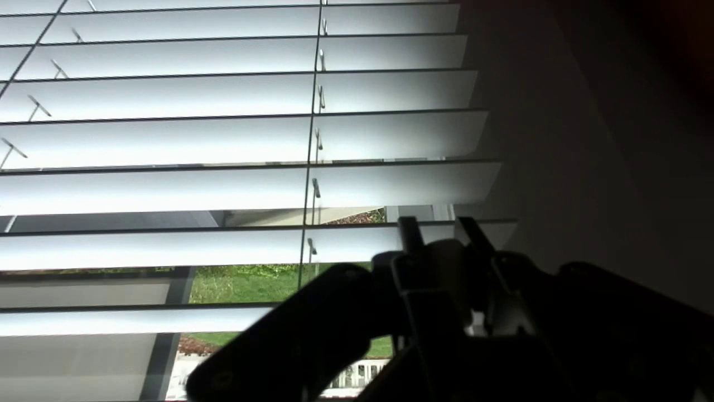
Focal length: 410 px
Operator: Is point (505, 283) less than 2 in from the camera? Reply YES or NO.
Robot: NO
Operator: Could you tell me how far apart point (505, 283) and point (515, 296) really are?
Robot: The straight-line distance between point (505, 283) and point (515, 296) is 0.5 in.
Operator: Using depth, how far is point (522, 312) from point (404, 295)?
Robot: The distance from point (522, 312) to point (404, 295) is 1.1 in.
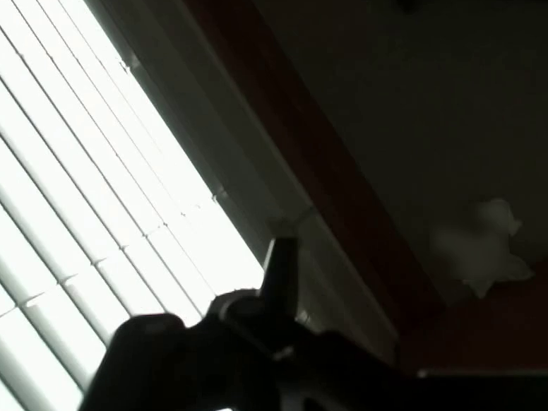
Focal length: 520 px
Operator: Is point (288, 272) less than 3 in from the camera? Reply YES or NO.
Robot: NO
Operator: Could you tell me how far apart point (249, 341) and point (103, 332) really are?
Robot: The straight-line distance between point (249, 341) and point (103, 332) is 17.5 in.
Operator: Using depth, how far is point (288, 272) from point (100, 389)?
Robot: The distance from point (288, 272) to point (100, 389) is 2.2 in.
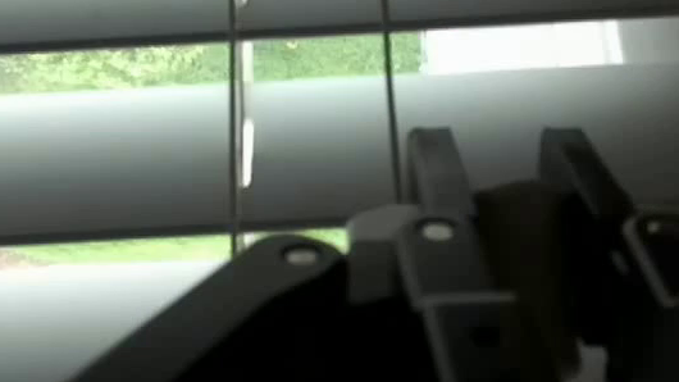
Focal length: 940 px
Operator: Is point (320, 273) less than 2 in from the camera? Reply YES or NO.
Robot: NO
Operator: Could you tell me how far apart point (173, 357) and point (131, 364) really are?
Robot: The straight-line distance between point (173, 357) and point (131, 364) is 0.2 in.
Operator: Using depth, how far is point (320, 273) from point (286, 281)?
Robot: The distance from point (320, 273) to point (286, 281) is 0.2 in.
